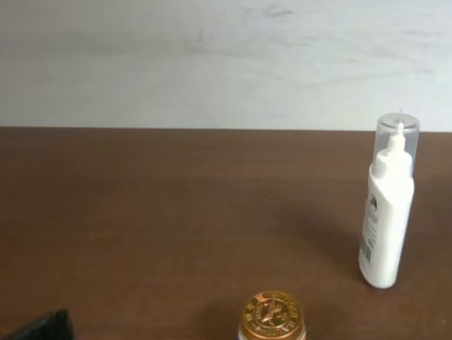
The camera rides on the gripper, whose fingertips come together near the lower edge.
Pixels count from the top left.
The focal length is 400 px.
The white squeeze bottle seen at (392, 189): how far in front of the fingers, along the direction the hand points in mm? 194
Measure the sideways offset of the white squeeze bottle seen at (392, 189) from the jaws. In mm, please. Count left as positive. -86
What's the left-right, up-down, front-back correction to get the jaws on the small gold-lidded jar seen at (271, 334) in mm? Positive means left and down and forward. +3, +119, +111
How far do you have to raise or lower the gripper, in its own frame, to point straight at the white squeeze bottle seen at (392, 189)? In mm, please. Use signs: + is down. +60
